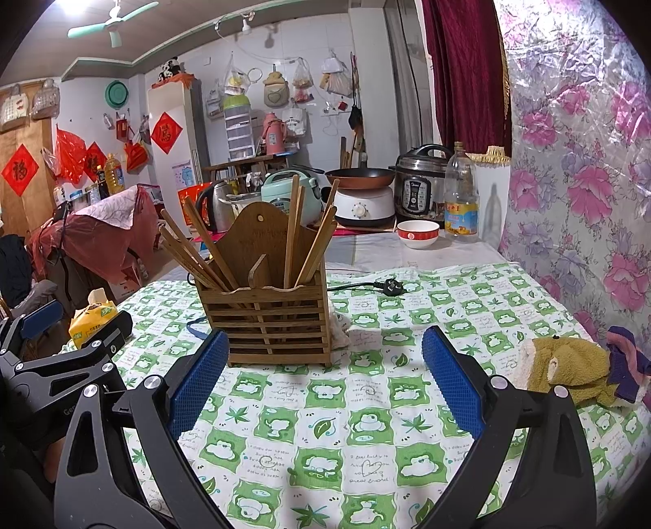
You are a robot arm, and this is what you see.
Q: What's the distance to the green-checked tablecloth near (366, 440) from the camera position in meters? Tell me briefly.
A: Looks like 0.187 m.
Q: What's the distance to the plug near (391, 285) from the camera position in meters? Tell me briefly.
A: Looks like 0.434 m.
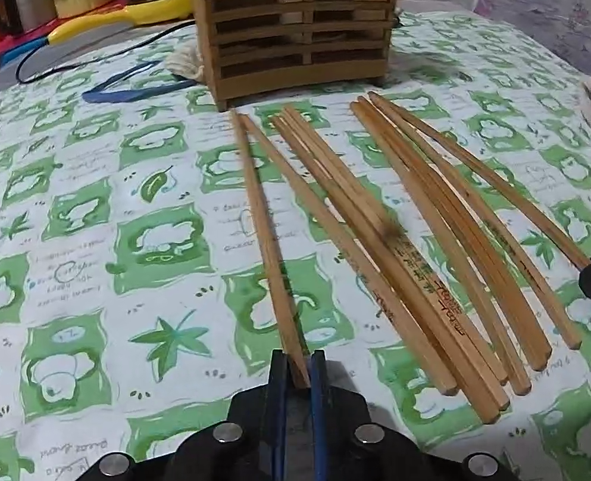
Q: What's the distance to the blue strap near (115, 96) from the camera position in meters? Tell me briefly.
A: Looks like 0.264 m.
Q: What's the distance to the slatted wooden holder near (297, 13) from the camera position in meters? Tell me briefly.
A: Looks like 0.219 m.
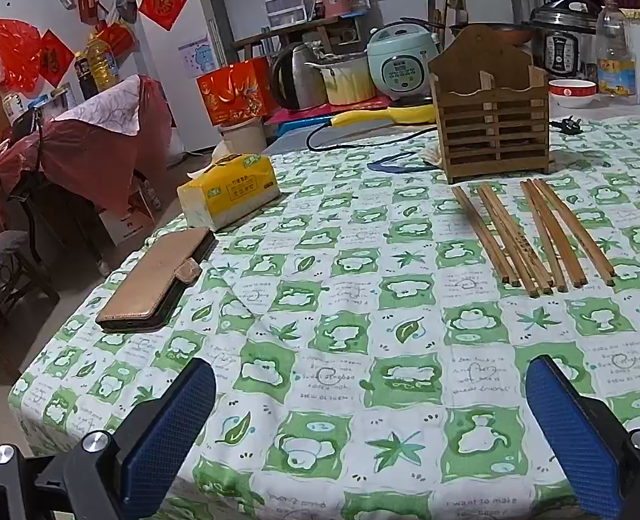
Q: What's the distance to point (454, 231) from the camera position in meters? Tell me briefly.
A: Looks like 0.357 m.
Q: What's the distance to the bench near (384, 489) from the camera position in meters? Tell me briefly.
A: Looks like 0.164 m.
